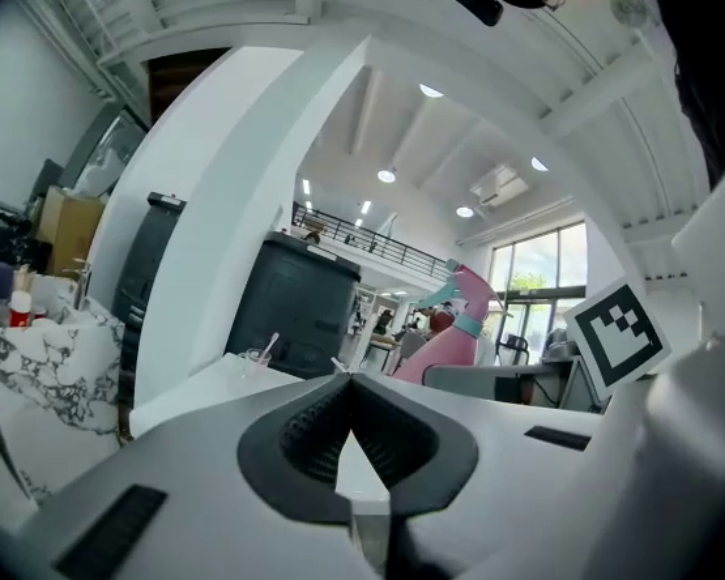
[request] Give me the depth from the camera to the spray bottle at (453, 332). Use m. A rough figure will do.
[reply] 0.2 m
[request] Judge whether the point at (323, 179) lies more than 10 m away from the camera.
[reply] No
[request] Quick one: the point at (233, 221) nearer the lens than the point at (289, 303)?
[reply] Yes
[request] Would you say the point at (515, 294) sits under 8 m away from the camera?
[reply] Yes
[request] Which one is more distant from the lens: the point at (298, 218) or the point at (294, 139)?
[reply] The point at (298, 218)
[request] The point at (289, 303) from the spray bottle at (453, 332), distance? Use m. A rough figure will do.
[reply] 0.8 m
